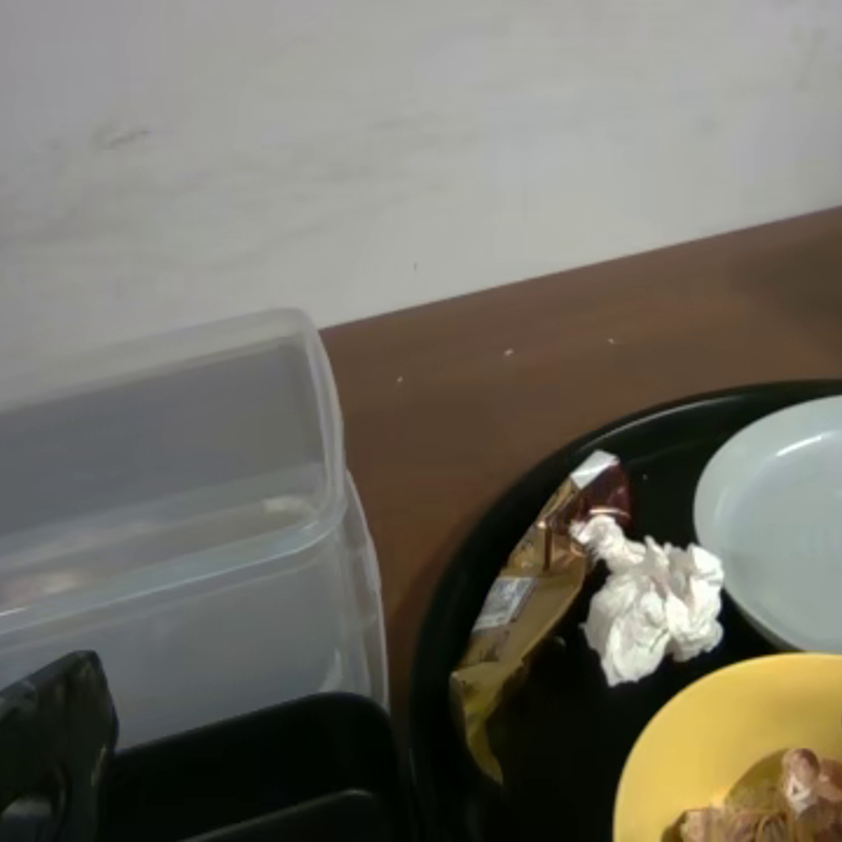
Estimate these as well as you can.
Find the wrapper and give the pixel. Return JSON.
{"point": [532, 595]}
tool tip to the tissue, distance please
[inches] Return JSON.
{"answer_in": 7.5}
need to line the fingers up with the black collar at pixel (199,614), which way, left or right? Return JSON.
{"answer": null}
